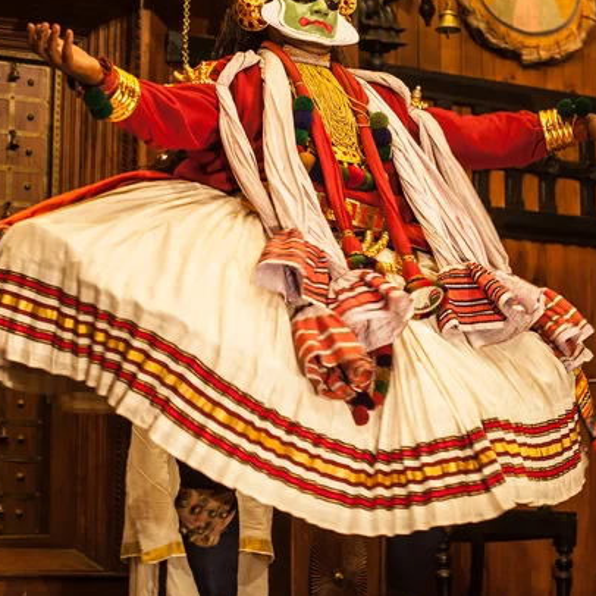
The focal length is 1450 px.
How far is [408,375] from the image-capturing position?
3.19 metres

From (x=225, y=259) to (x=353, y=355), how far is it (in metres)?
0.40

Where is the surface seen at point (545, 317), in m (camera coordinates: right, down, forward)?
(0.59, 0.05, 3.47)

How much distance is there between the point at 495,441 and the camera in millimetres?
3147

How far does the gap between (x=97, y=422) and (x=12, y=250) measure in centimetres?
131

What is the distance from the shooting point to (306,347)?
9.98 ft

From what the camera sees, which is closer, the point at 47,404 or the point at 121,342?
the point at 121,342

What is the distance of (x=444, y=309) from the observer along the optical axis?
334 centimetres

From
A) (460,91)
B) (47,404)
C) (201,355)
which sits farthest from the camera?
(460,91)

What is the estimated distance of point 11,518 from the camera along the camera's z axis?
442cm

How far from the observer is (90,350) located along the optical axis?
311 centimetres

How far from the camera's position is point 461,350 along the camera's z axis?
10.9 ft

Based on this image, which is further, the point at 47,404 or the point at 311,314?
the point at 47,404

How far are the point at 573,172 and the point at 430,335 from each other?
279 cm

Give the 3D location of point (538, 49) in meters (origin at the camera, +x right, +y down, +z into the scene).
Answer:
(0.99, -1.03, 5.95)

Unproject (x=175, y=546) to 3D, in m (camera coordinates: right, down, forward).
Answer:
(-0.33, 0.68, 4.01)

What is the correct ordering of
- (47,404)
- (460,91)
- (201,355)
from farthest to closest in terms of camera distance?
(460,91) > (47,404) > (201,355)

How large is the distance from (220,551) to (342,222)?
0.82 m

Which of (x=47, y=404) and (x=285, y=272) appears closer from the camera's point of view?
(x=285, y=272)

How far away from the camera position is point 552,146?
379 cm

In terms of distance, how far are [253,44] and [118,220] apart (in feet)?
2.68

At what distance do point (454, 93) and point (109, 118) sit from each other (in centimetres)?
261

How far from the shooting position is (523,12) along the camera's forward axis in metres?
5.94
